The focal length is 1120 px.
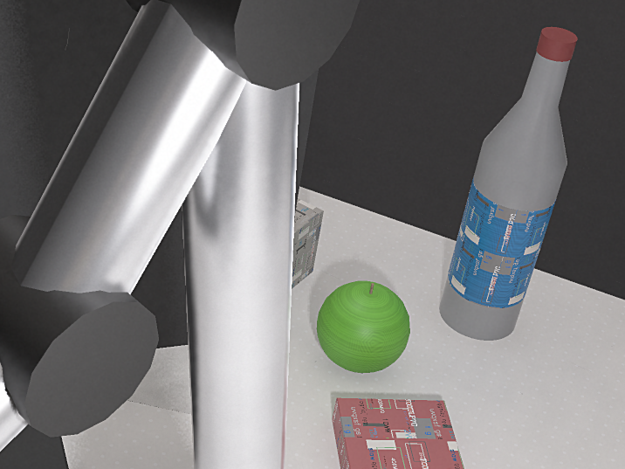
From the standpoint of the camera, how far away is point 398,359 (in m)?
1.025

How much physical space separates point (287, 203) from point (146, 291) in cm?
37.2

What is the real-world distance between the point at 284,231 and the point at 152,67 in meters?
0.106

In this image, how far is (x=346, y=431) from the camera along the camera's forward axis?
2.962 ft

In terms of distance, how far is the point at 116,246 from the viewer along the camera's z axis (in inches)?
16.58

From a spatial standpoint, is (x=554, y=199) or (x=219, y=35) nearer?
(x=219, y=35)

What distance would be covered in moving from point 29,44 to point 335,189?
176.1cm

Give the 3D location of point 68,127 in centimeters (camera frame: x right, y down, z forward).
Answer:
(-15.6, -6.9, 71.5)

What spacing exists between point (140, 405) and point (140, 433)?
1.25 inches

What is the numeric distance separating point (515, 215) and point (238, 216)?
0.566m

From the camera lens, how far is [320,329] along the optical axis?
978mm

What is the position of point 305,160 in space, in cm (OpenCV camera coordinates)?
(-1.5, -16.6, 250.3)

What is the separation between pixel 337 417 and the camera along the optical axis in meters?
0.926

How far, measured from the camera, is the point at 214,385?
0.527 metres

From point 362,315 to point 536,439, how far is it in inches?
7.25

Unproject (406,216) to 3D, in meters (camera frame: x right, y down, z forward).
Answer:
(0.199, -0.039, 2.376)

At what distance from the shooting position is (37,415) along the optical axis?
0.426 m

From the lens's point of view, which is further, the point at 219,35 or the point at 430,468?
the point at 430,468

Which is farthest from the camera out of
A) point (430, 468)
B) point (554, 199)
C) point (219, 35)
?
point (554, 199)

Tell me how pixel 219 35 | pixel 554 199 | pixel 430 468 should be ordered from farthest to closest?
pixel 554 199 → pixel 430 468 → pixel 219 35

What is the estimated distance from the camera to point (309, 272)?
1.106m

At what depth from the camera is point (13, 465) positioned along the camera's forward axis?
2.773 ft
